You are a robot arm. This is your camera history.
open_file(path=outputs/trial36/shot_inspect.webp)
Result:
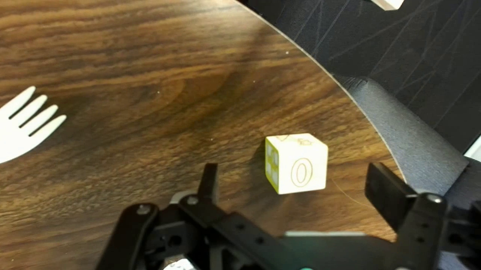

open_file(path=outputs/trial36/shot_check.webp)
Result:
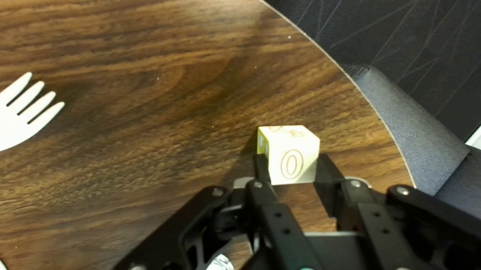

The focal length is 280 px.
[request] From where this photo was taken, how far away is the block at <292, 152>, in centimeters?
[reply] 16 centimetres
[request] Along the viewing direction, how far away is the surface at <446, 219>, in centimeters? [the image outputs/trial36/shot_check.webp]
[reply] 10 centimetres
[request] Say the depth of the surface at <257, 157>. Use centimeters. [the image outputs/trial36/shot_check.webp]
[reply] 16 centimetres
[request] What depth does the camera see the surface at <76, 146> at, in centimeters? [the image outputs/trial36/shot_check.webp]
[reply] 16 centimetres
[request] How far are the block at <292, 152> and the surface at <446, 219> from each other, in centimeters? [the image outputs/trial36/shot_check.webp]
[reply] 8 centimetres
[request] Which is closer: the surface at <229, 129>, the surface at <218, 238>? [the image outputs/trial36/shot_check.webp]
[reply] the surface at <218, 238>
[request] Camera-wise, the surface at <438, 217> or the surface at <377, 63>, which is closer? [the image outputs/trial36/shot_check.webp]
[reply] the surface at <438, 217>
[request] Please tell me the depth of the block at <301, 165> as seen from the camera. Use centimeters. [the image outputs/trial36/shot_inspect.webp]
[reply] 16 centimetres
